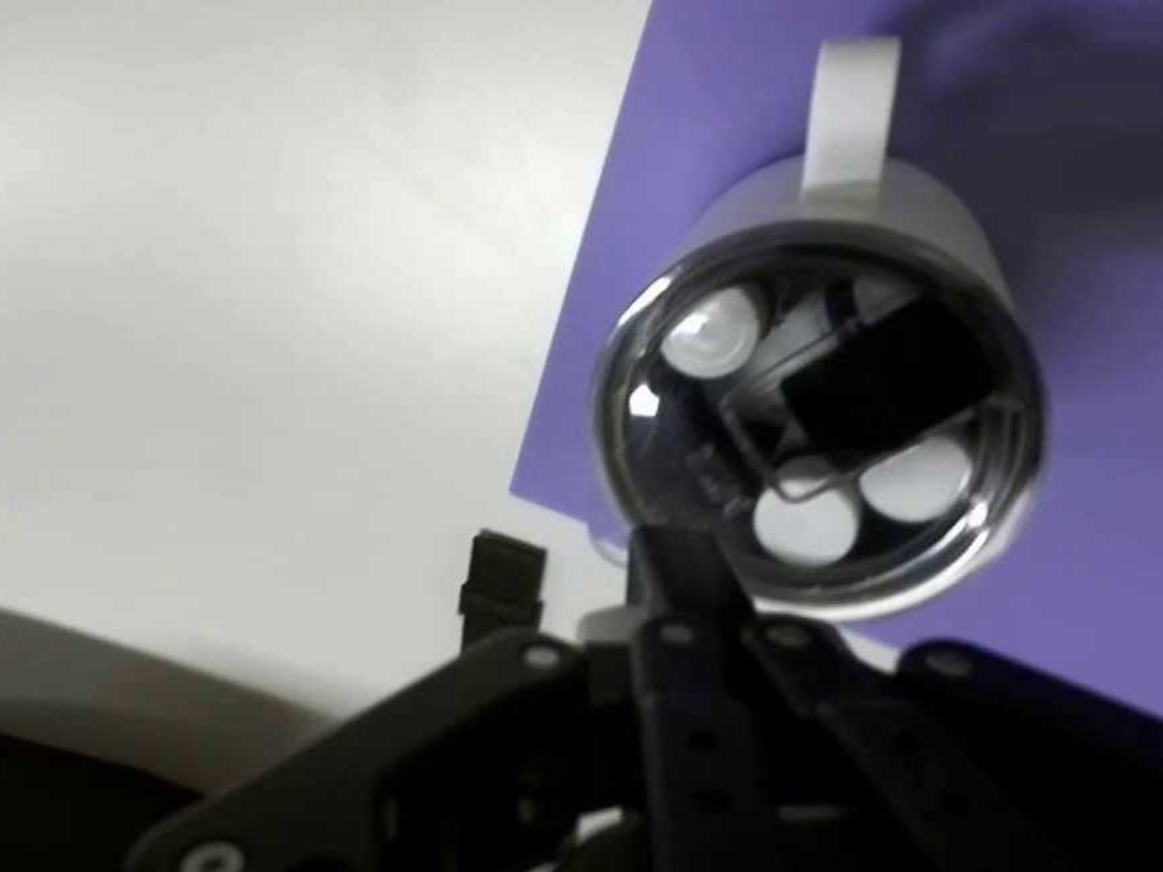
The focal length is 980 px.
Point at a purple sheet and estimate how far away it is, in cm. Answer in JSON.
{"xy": [1128, 124], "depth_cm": 23.6}
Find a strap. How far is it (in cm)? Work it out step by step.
Location: (500, 604)
Endpoints: (462, 588), (540, 594)
Span in pixels = √((540 - 462)² + (594 - 588)²) = 78 px
Physical span ≈ 3.0 cm
Distance from the camera = focal length · physical span / span in pixels = 980 · 3.0 / 78 = 37.7 cm
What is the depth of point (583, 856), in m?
0.092
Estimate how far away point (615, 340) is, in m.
0.201
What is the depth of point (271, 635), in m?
0.412
